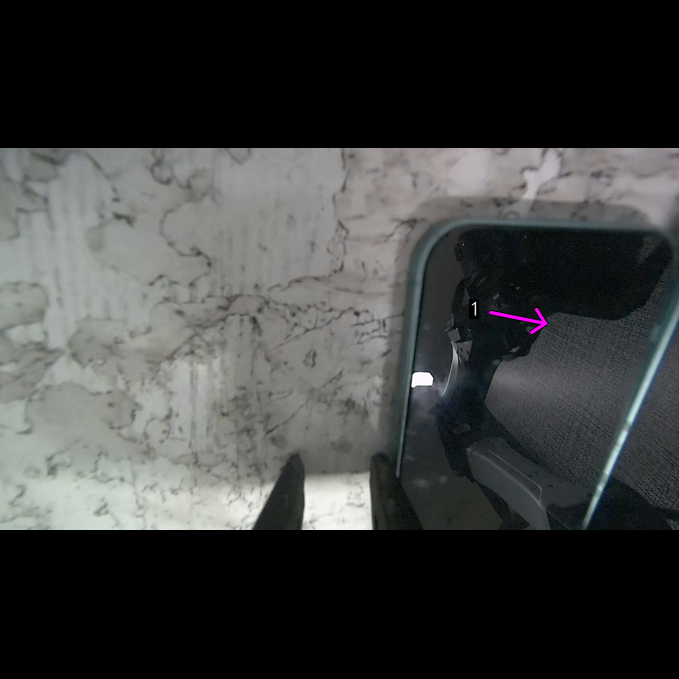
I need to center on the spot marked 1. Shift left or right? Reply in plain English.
Right for the spot marked 1.
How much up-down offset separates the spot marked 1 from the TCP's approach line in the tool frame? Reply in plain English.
0.05m up relative to the gripper axis.
